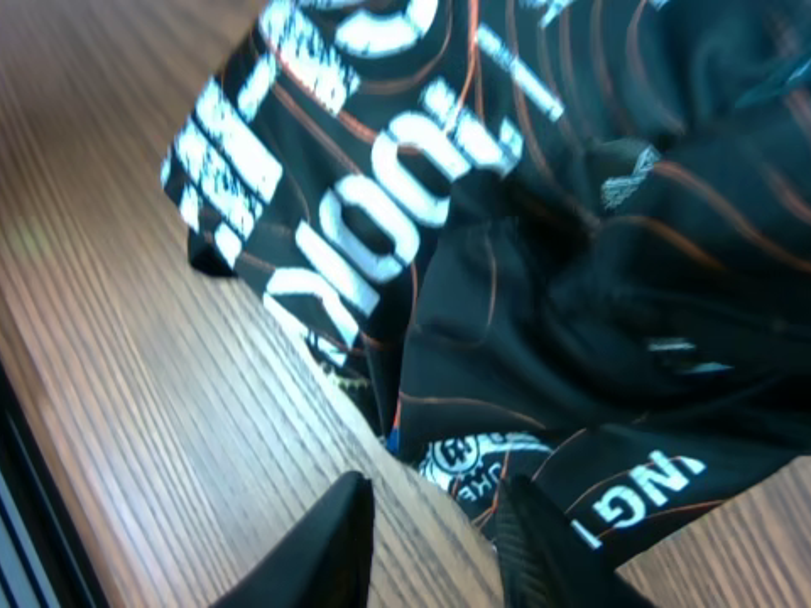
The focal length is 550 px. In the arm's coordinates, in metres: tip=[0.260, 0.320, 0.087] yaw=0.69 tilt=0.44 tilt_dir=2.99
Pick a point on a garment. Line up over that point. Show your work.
Garment: pixel (732, 260)
Going straight down, the gripper lands at: (492, 415)
Gap right in the image ≈ 0.052 m
Gap up in the image ≈ 0.041 m
Image right, in the arm's axes = (cos(yaw), sin(yaw)) = (cos(0.69), sin(0.69)) = (0.771, 0.637)
Image up, in the arm's axes = (-sin(yaw), cos(yaw)) = (-0.637, 0.771)
Move = gap right × image right + gap up × image up = 0.052 × (0.771, 0.637) + 0.041 × (-0.637, 0.771) = (0.014, 0.065) m
Target = tip + move = (0.260, 0.320) + (0.014, 0.065) = (0.274, 0.385) m
Distance to move = √(0.014² + 0.065²) = 0.066 m
Lined up before the move (within 0.02 m)? 0.066 ≥ 0.02, so no
